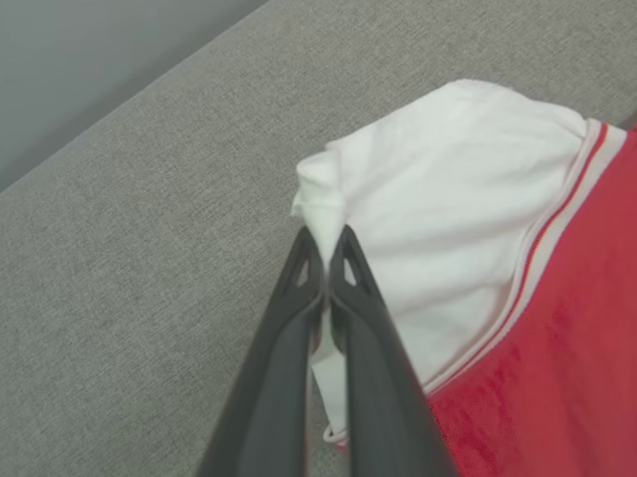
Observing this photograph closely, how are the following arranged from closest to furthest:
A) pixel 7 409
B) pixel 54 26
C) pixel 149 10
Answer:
pixel 7 409 < pixel 54 26 < pixel 149 10

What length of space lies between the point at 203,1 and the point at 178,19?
0.110 ft

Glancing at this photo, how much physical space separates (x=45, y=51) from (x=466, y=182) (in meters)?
0.418

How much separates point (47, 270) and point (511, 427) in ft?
0.755

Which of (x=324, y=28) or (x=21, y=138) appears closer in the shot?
(x=324, y=28)

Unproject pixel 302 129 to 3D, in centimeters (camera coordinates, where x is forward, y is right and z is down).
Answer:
(20.2, -0.8, -5.8)

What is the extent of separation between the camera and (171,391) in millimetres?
177

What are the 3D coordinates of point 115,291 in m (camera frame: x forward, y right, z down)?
(0.191, -0.100, 0.026)

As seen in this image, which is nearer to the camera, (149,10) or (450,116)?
(450,116)

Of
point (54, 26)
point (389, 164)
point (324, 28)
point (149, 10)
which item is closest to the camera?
point (389, 164)

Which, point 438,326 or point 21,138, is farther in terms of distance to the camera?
point 21,138

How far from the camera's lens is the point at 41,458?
6.96 inches

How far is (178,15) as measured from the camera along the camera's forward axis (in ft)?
1.301

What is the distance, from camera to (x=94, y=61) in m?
0.392

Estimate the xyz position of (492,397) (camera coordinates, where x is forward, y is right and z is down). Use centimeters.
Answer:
(16.3, 7.0, 6.4)

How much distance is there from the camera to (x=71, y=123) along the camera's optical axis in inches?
17.58

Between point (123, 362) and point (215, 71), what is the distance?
0.168 m

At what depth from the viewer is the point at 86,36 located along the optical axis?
0.364 metres

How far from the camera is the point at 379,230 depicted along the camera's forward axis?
0.138 metres

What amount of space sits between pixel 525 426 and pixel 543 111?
12.6 centimetres

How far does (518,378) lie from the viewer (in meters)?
0.163

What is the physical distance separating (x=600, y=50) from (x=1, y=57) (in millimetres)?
473

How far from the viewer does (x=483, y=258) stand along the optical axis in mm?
153
